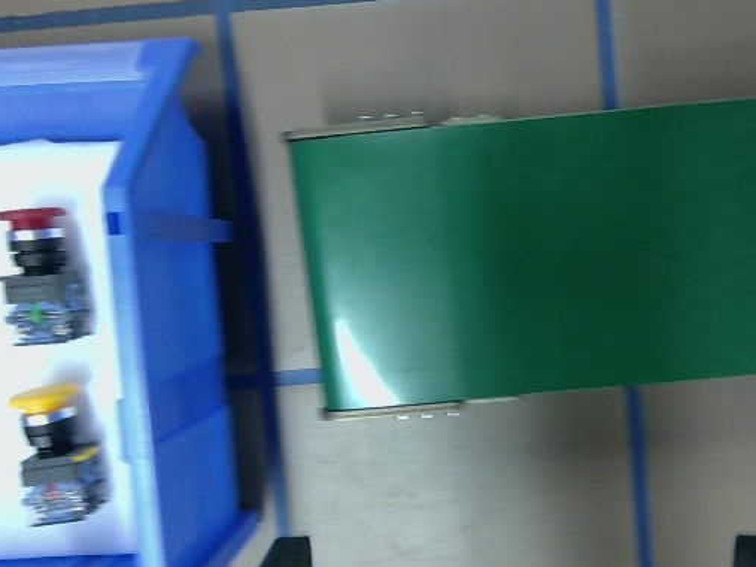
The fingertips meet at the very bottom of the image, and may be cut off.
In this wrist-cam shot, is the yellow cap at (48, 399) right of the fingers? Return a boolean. false
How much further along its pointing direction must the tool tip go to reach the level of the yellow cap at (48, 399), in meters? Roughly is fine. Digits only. 0.24
